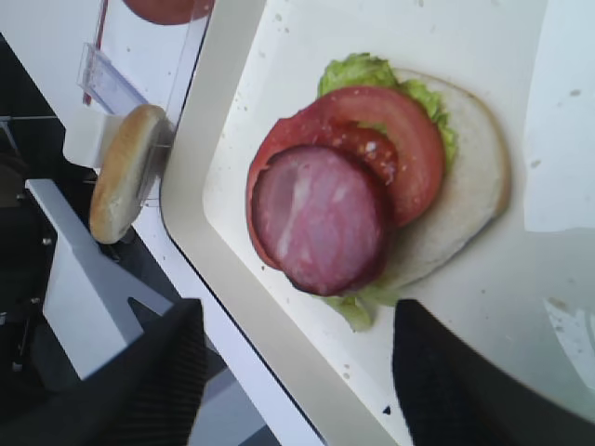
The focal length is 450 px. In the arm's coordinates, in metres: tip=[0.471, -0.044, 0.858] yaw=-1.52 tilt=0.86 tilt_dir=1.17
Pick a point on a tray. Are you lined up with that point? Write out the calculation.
Tray: at (495, 293)
Going straight down, the gripper lands at: (451, 289)
Offset right in the picture ≈ 0.016 m
Offset up in the picture ≈ 0.001 m
Picture right, in the arm's axes = (cos(yaw), sin(yaw)) = (cos(-1.52), sin(-1.52)) = (0.051, -0.999)
Picture up, in the arm's axes = (-sin(yaw), cos(yaw)) = (0.999, 0.051)
Move = offset right × picture right + offset up × picture up = 0.016 × (0.051, -0.999) + 0.001 × (0.999, 0.051) = (0.002, -0.016) m
Goal = tip + move = (0.471, -0.044) + (0.002, -0.016) = (0.473, -0.060) m
Distance to move = √(0.002² + (-0.016)²) = 0.016 m
Lined up (within 0.02 m)? 0.016 < 0.02, so yes
